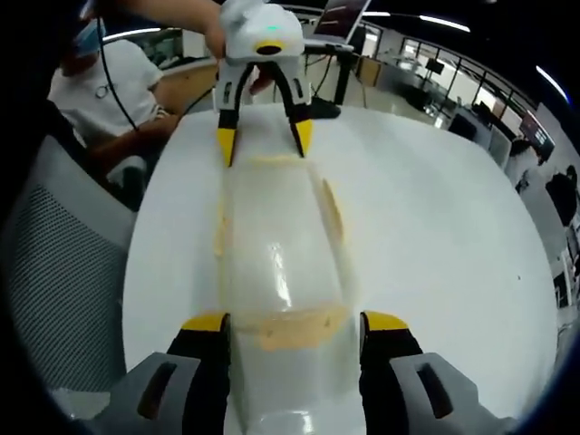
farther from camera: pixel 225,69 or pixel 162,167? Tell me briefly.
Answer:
Pixel 162,167, I'd say.
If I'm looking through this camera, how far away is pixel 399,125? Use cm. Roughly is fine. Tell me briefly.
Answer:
Close to 37 cm.
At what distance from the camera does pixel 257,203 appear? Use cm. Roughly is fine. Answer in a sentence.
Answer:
The depth is 19 cm.
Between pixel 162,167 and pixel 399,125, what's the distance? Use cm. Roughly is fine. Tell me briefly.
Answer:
~49 cm
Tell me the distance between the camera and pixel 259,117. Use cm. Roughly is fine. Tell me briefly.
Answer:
31 cm or so.
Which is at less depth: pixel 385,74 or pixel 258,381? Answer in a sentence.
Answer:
Pixel 258,381 is nearer.
